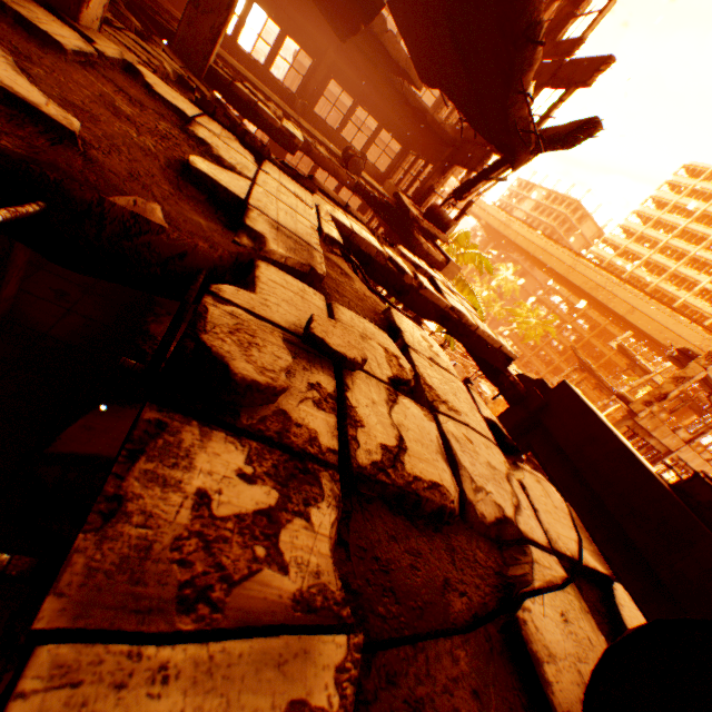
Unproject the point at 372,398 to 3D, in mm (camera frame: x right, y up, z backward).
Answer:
(63, -168, -1393)

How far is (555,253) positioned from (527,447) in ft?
189

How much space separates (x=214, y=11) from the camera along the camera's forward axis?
6.06 meters

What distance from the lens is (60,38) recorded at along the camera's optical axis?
2031 mm

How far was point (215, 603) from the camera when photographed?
58 centimetres

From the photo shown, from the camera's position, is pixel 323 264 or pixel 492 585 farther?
pixel 323 264

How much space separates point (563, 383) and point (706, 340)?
138 feet

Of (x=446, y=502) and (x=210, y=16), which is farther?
(x=210, y=16)

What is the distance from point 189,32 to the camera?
20.2 feet

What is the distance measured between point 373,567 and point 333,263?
225cm

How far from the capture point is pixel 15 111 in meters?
1.26

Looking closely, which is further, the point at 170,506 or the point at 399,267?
the point at 399,267

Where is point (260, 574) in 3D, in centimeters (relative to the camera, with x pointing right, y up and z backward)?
(-18, -41, -66)

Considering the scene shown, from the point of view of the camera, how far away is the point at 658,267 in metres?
59.2

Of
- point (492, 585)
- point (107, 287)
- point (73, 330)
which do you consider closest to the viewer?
point (492, 585)

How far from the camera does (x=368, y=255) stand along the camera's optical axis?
409 centimetres

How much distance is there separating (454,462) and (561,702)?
725 mm

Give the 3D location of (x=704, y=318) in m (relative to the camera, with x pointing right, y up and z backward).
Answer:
(51.04, 5.45, -52.09)

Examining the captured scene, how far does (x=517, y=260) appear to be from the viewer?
78.8 meters

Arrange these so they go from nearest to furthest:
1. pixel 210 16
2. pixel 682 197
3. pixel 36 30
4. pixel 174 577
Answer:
1. pixel 174 577
2. pixel 36 30
3. pixel 210 16
4. pixel 682 197

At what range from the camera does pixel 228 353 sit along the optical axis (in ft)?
2.85

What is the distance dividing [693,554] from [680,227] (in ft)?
241

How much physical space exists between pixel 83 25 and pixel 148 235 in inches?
98.8
